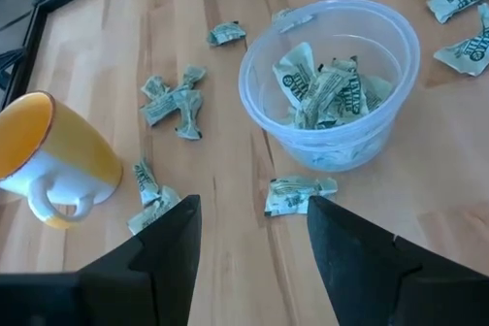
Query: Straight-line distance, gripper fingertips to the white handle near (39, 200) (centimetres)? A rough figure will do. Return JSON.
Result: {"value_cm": 21}
